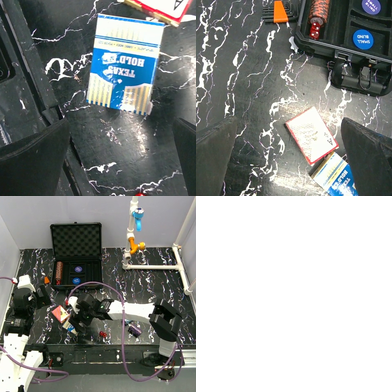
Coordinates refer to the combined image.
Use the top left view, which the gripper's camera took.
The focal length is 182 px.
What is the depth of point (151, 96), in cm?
20.1
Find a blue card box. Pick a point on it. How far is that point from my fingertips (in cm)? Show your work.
Where the fingertips would meet: pixel (121, 120), depth ≈ 14.9 cm
Blue card box: pixel (124, 66), depth ≈ 18.0 cm
Forward = object depth - fingertip depth = 18.0 - 14.9 = 3.1 cm
Right of the fingertips ≈ 0.2 cm
Down from the fingertips ≈ -5.0 cm
Distance = √(forward² + right² + down²) = √(3.1² + 0.2² + (-5.0)²) = 5.9 cm
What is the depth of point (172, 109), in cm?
19.9
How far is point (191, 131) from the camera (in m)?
0.107
